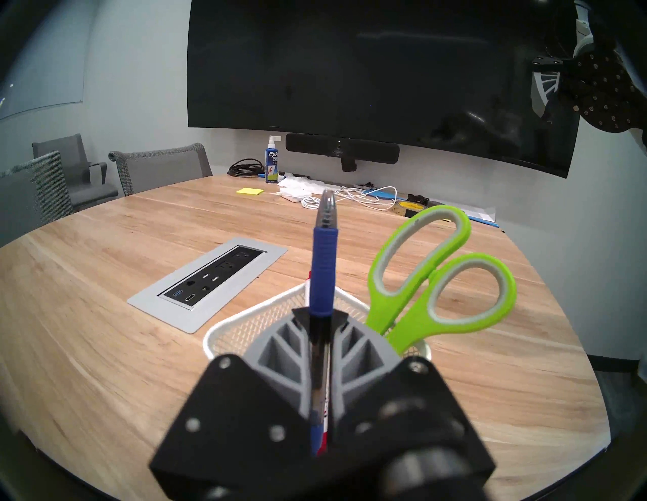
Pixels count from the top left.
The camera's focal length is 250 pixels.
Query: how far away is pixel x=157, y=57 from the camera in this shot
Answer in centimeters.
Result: 117.1 centimeters
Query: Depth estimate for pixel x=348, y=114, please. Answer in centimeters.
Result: 91.1 centimeters
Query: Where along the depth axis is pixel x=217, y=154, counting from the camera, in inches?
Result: 51.1 inches
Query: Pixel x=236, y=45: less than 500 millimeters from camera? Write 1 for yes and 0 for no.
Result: 0
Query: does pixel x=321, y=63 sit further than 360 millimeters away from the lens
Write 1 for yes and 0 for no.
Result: 1
